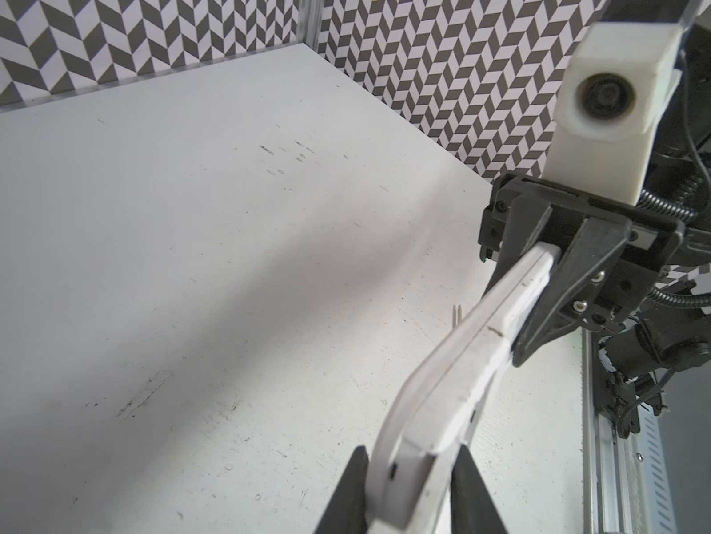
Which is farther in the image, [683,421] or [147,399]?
[683,421]

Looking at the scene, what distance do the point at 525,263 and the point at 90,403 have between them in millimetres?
296

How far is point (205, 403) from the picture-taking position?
0.820 ft

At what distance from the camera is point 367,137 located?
54.5cm

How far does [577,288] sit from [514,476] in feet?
0.851

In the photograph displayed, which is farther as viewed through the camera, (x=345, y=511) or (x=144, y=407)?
(x=144, y=407)

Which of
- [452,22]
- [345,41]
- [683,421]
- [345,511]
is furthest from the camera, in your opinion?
[345,41]

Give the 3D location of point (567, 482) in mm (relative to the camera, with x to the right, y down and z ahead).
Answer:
(233, 222, 284)

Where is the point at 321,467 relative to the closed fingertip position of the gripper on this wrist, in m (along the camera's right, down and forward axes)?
(-0.040, 0.097, 0.153)

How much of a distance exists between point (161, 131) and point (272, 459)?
36.7cm

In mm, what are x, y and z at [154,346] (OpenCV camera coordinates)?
(-160, 63, 267)

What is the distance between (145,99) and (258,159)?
0.461 feet

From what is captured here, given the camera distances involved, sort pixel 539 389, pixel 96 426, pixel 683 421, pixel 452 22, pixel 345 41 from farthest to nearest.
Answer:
1. pixel 345 41
2. pixel 452 22
3. pixel 683 421
4. pixel 539 389
5. pixel 96 426

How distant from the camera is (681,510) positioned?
0.968ft

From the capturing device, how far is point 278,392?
0.876 feet

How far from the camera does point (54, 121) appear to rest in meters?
0.369

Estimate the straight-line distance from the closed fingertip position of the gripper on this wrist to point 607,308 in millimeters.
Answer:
139

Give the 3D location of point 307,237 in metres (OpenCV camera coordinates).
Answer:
(-0.053, -0.030, 0.375)

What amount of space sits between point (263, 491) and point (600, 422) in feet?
1.345

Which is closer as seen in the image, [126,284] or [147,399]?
[147,399]

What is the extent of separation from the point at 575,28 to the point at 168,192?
640 mm

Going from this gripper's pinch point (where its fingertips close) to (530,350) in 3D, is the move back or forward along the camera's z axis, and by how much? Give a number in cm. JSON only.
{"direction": "forward", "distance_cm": 2.8}

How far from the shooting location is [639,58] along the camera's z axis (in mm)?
95

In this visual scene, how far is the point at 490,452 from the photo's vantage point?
282 millimetres

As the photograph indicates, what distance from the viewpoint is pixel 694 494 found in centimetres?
31.3

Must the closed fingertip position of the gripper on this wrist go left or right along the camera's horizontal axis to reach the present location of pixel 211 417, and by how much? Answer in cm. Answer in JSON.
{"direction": "left", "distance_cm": 12.4}

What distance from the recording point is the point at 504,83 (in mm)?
566
